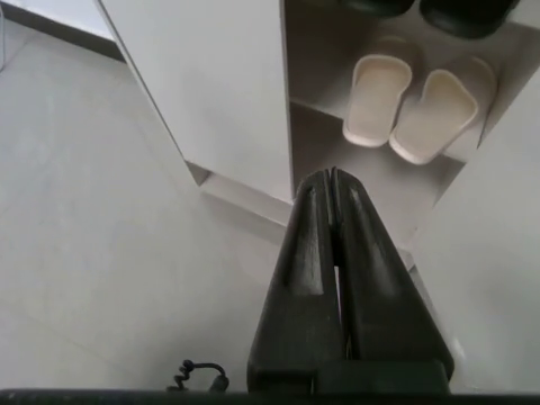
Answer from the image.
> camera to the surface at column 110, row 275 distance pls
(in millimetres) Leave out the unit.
968
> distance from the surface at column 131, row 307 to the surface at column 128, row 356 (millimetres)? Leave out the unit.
111
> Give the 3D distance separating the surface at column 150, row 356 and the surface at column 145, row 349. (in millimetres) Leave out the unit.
20
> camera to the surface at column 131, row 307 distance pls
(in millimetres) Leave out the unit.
920
